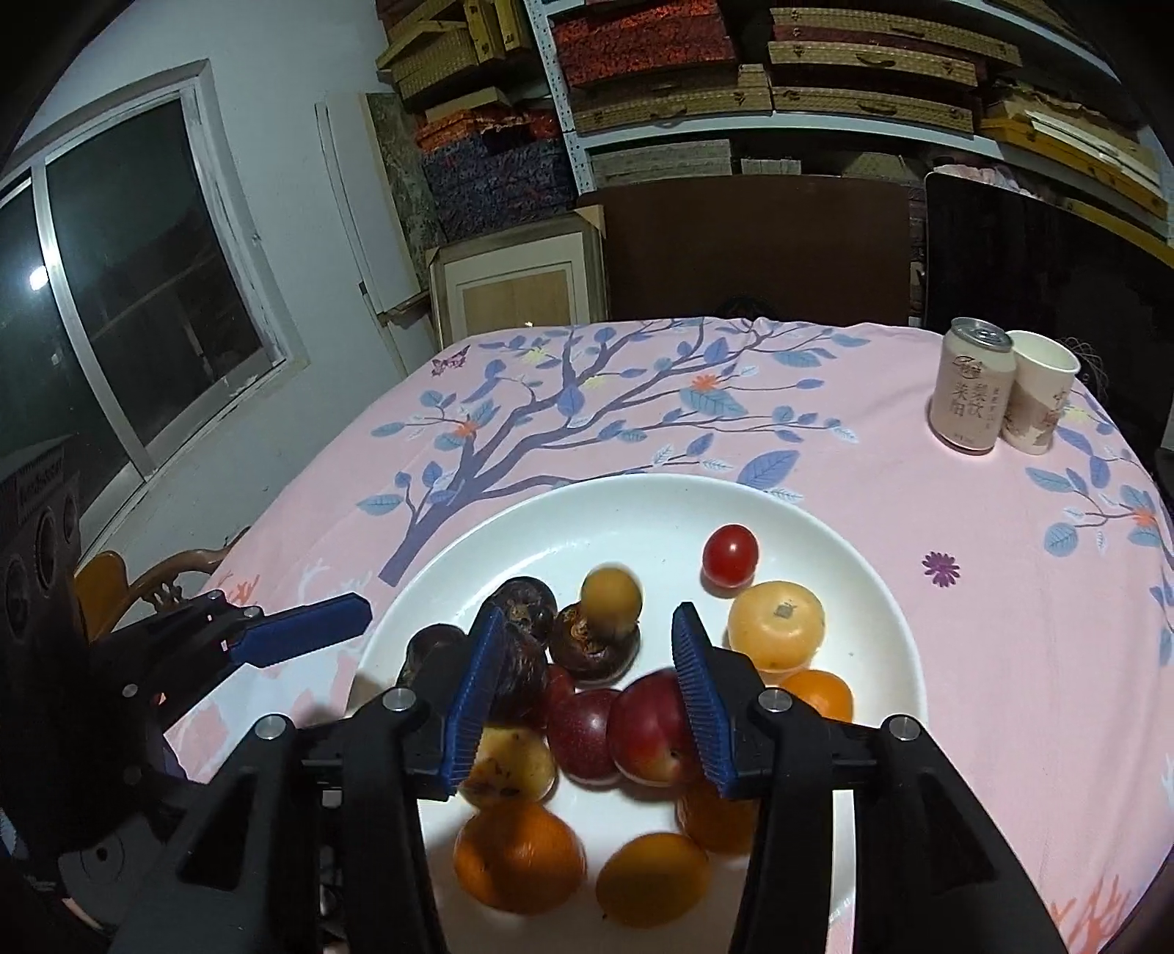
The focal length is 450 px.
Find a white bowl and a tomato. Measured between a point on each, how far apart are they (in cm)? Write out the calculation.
White bowl: at (650, 525), depth ≈ 25.5 cm
Tomato: at (731, 551), depth ≈ 21.0 cm
Offset across the image ≈ 3.6 cm
Depth offset = 25.5 − 21.0 = 4.5 cm
Distance = √(offset across the image² + depth offset²) = √(3.6² + 4.5²) = 5.8 cm
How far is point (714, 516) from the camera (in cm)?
24.2
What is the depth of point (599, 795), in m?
0.162
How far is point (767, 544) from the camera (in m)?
0.224
